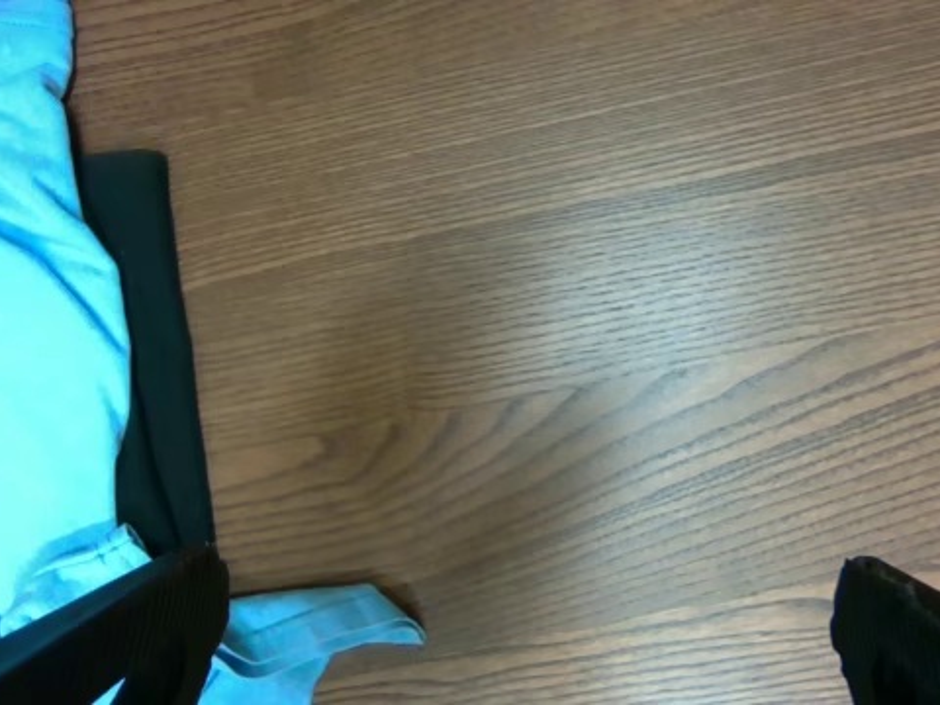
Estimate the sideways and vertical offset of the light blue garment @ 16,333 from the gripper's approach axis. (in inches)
The gripper should go 9.8 inches to the left and 2.0 inches down.
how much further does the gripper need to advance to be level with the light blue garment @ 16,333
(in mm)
It's 204 millimetres.
